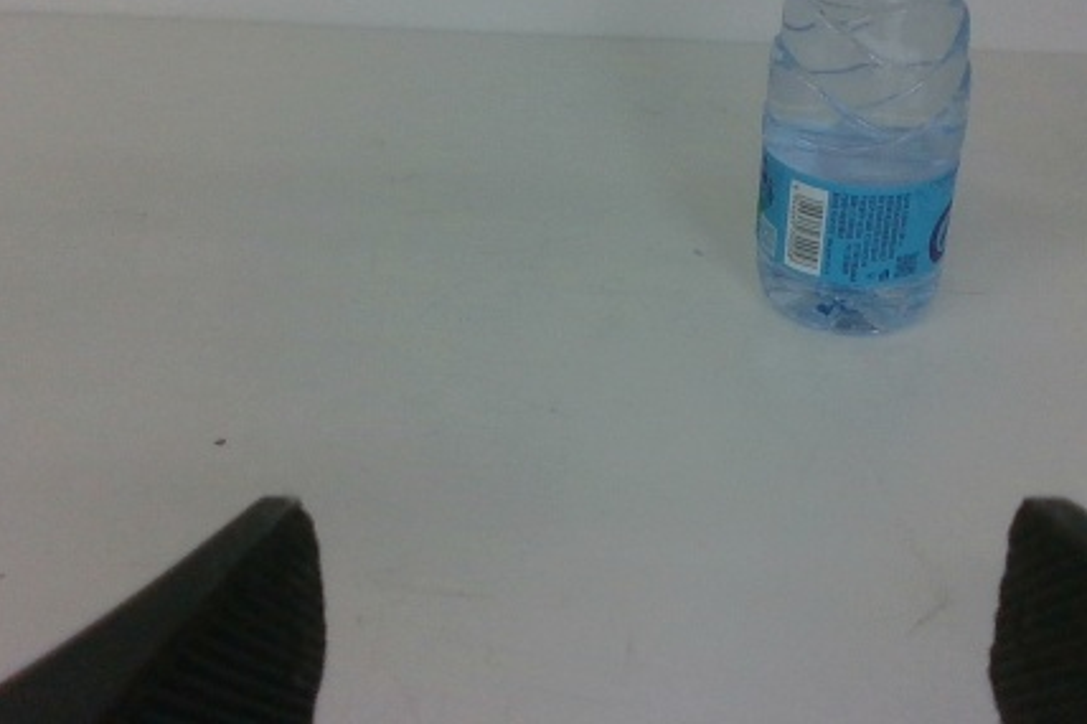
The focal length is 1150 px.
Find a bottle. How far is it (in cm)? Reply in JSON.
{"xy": [867, 67], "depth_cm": 33.5}
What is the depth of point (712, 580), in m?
0.305
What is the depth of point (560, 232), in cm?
45.6
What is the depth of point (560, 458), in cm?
34.6
